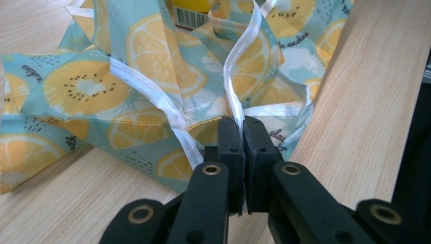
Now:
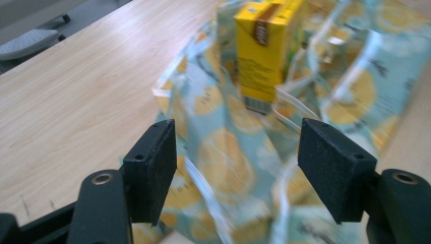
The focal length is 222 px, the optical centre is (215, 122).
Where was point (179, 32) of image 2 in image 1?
out of view
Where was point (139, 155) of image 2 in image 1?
on the gripper
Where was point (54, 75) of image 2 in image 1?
out of view
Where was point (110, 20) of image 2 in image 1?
out of view
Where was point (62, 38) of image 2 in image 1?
out of view
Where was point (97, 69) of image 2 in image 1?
out of view
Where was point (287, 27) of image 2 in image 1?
out of view
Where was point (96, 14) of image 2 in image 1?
out of view
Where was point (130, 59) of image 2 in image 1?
out of view
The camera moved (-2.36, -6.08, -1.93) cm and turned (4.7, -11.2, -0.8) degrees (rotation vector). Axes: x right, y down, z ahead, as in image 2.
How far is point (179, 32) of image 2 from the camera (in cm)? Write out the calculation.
Match in image 1: out of view, so can't triangulate
Estimated depth: about 37.0 cm
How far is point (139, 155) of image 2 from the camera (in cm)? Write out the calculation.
Match in image 1: it moves with the camera, so can't triangulate
Estimated depth: about 7.3 cm
